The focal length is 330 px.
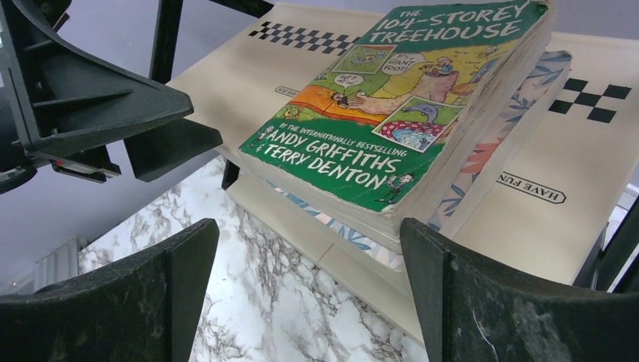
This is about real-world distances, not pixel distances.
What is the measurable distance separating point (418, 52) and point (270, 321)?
375 mm

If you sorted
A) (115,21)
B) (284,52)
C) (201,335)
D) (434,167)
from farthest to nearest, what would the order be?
(115,21) > (201,335) > (284,52) > (434,167)

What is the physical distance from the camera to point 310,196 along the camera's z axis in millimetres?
189

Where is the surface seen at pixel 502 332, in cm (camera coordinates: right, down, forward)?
(3.8, 3.1, 6.7)

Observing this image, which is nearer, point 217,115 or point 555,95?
point 555,95

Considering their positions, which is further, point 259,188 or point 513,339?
point 259,188

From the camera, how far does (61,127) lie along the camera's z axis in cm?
18.7

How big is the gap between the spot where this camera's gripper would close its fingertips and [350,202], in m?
0.023

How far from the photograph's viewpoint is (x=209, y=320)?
46.8cm

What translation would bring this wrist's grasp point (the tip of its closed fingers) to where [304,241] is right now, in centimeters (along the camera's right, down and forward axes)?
(-1.7, 6.4, 31.2)

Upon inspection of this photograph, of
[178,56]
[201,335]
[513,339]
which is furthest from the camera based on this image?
[178,56]

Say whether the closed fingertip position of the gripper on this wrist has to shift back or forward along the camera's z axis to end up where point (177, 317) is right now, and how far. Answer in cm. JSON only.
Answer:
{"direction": "back", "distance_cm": 4.5}

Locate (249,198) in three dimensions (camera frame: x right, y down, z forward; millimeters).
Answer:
(-120, 26, 546)

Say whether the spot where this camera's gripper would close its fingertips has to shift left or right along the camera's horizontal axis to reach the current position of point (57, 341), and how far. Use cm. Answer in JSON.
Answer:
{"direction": "left", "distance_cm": 4.0}

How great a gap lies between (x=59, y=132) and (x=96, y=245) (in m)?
0.566

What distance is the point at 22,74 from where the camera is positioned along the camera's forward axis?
17.7cm

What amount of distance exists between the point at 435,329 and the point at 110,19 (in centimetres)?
62.2

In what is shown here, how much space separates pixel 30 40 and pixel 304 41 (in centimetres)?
27.0

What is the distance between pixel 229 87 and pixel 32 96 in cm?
21.6

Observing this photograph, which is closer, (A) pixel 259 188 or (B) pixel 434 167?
(B) pixel 434 167

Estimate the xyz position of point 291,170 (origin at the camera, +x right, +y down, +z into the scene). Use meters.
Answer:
(-0.017, -0.007, 0.190)

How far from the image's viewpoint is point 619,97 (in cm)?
21.6

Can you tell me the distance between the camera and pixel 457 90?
0.186 m

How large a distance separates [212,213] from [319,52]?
36.5cm

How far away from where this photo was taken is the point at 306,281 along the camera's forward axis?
458mm

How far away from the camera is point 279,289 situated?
46.3cm

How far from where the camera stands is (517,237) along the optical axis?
18.1 cm
